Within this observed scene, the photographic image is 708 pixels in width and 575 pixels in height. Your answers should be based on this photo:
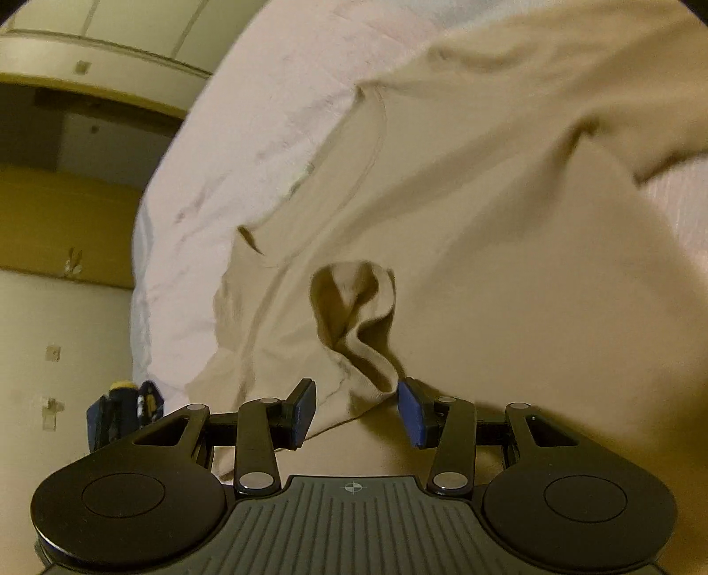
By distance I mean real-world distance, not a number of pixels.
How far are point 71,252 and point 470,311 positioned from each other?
2.425 meters

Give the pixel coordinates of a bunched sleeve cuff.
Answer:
(354, 319)

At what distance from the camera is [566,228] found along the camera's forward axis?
0.363ft

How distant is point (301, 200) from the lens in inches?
11.14

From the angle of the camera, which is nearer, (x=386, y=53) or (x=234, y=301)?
(x=386, y=53)

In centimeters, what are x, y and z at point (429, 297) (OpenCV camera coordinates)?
(4.1, -0.4, 15.9)

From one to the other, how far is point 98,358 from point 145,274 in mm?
1158

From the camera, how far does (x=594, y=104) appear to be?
3.87 inches

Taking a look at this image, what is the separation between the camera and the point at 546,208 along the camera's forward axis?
11.8 cm

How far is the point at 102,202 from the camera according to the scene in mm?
1918

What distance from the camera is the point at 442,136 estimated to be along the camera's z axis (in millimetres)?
163

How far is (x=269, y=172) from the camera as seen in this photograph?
346 millimetres

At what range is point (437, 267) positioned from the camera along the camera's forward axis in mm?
157

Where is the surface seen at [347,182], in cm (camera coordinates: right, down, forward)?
(0.0, -9.0, 22.8)

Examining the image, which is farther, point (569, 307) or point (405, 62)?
point (405, 62)

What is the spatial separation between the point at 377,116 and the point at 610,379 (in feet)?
0.740

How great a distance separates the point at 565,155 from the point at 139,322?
101.1cm

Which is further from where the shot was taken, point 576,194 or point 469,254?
point 469,254
